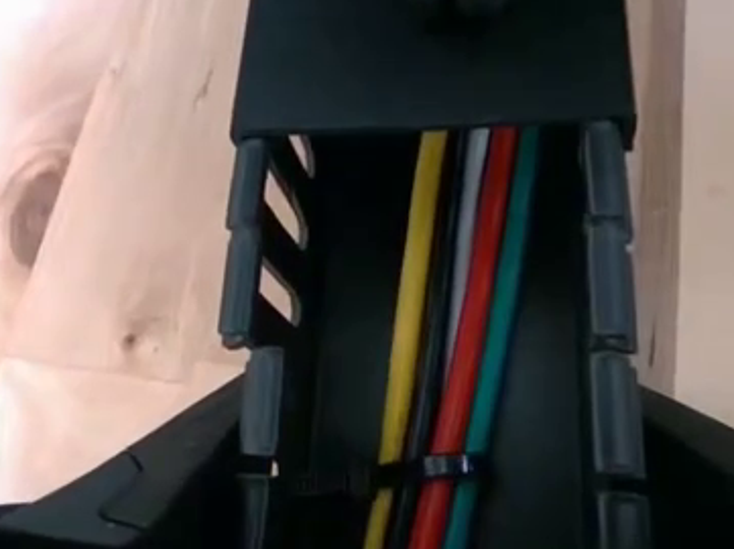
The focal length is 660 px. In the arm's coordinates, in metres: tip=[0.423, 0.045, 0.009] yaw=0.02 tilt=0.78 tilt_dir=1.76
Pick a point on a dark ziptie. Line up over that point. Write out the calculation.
Dark ziptie: pixel (417, 468)
Spot straight below the gripper: (442, 404)
Error right in the picture ≈ -0.004 m
Error up in the picture ≈ -0.011 m
Picture right, in the arm's axes = (cos(yaw), sin(yaw)) = (cos(0.02), sin(0.02)) = (1.000, 0.020)
Picture up, in the arm's axes = (-sin(yaw), cos(yaw)) = (-0.020, 1.000)
Move = error right * picture right + error up * picture up = -0.004 * (1.000, 0.020) + (-0.011) * (-0.020, 1.000) = (-0.004, -0.011) m
Target = tip + move = (0.423, 0.045) + (-0.004, -0.011) = (0.419, 0.034) m
Distance to move = sqrt((-0.004)^2 + (-0.011)^2) = 0.012 m
Already lined up (within 0.02 m)? 0.012 < 0.02, so yes
